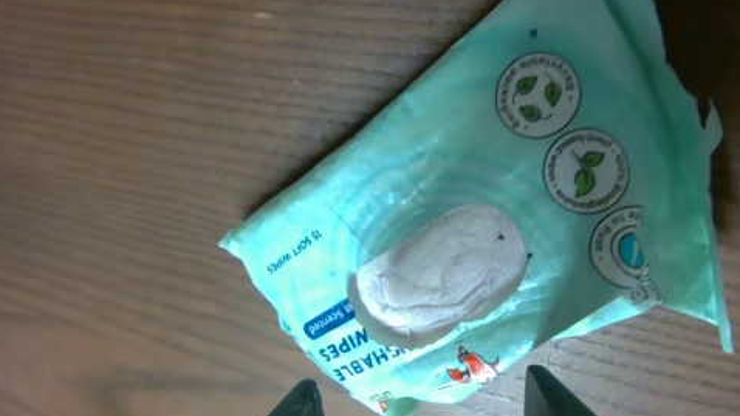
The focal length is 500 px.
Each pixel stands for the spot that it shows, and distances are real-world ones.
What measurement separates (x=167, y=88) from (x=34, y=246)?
10.2cm

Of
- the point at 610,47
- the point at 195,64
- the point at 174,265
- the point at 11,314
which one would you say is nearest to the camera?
the point at 610,47

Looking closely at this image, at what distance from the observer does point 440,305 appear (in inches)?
4.16

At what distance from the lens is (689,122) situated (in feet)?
0.30

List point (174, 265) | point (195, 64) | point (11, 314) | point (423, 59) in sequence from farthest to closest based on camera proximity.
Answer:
point (11, 314), point (174, 265), point (195, 64), point (423, 59)

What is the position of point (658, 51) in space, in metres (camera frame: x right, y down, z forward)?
(0.054, -0.029, 0.091)

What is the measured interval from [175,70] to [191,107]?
0.034 ft

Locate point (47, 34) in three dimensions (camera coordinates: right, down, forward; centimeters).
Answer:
(-9.4, -5.1, 15.6)

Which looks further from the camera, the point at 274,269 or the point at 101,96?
the point at 101,96

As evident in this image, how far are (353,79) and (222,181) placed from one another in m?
0.06

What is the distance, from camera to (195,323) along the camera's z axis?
18.6 cm

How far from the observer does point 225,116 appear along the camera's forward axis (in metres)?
0.14

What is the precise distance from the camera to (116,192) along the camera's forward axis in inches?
6.81

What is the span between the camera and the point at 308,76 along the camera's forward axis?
0.427 ft

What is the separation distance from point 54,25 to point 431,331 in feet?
0.46

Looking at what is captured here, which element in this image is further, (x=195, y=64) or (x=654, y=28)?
(x=195, y=64)

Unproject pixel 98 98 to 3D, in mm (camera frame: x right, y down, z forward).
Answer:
(-81, -33, 159)

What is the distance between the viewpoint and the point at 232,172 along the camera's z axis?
152 mm

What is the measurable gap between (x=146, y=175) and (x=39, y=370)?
142mm

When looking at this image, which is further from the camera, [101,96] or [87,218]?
[87,218]

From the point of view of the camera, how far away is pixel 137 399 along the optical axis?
0.22 m

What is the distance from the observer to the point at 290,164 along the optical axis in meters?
0.14

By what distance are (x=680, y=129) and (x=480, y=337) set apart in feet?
0.19
